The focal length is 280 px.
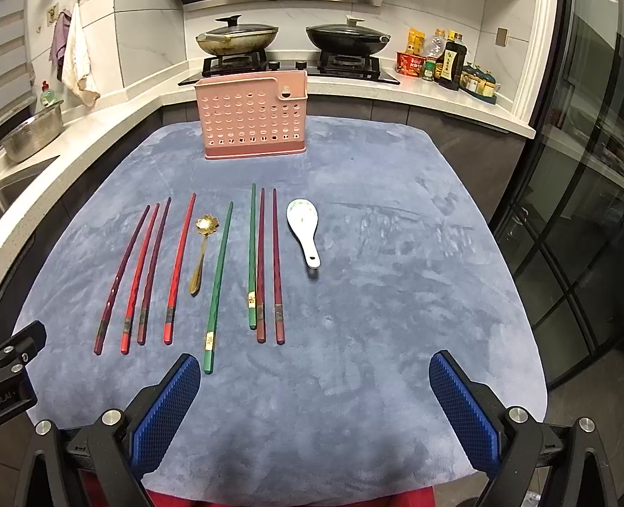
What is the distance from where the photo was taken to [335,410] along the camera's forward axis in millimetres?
205

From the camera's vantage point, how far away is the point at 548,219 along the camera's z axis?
832 mm

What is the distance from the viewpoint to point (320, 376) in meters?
0.23

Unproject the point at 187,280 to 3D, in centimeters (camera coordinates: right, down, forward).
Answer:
(-13.8, 2.8, 29.3)

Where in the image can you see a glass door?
(612, 199)

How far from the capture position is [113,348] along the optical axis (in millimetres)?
230

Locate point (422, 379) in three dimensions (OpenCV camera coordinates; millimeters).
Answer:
(99, 111, 222)

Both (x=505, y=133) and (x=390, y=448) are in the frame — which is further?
(x=505, y=133)

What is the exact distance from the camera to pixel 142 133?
67.9 cm

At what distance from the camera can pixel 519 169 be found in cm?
91.7

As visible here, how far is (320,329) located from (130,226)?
0.31 meters

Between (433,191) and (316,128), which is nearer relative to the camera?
(433,191)

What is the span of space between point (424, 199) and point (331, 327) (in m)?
0.27

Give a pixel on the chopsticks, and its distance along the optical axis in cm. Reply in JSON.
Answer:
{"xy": [260, 264], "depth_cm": 30.7}

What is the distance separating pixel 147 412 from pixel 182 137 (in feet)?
2.11

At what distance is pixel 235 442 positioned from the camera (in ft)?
0.60

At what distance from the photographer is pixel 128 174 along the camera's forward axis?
46.3cm

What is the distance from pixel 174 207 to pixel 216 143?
0.15 meters

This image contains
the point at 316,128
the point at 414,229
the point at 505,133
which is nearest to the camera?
the point at 414,229
